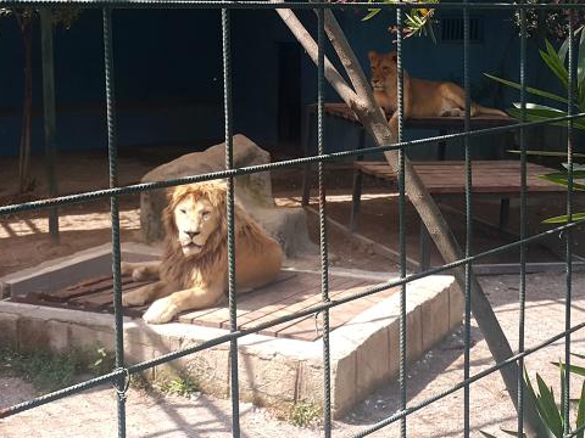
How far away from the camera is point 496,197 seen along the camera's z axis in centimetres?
752

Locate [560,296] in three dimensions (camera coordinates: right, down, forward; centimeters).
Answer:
(173, 50, 701)

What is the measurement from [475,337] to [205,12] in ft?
32.0

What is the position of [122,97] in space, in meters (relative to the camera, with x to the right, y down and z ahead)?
(-2.30, -1.64, 14.73)

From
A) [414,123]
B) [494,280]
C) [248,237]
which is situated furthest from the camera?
[414,123]

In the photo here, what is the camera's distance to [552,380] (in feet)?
17.3

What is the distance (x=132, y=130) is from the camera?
14454 mm

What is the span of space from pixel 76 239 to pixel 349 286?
10.6 feet

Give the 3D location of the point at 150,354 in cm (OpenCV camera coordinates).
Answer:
(-69, 66, 527)

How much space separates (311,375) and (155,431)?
72cm

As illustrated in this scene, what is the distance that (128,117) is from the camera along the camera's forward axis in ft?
47.3

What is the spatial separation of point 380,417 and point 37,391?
1608 millimetres

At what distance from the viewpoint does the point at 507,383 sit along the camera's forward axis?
2.91 metres

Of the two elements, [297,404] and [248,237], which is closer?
[297,404]

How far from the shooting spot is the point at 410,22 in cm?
336

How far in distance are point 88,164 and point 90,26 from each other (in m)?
2.43

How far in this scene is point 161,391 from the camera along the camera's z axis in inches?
203

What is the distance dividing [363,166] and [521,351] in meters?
5.64

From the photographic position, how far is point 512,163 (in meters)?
8.80

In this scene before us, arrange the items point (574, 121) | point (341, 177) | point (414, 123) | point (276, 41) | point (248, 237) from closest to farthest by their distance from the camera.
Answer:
point (574, 121) → point (248, 237) → point (414, 123) → point (341, 177) → point (276, 41)

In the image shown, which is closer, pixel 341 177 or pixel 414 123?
pixel 414 123

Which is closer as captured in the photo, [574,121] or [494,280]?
[574,121]

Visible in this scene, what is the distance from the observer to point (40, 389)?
16.8ft
